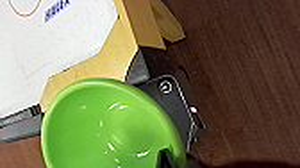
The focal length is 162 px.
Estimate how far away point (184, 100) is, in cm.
72.4
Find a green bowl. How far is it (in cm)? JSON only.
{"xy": [107, 127], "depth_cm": 16.7}
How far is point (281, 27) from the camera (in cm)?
78.4
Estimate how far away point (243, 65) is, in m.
0.87
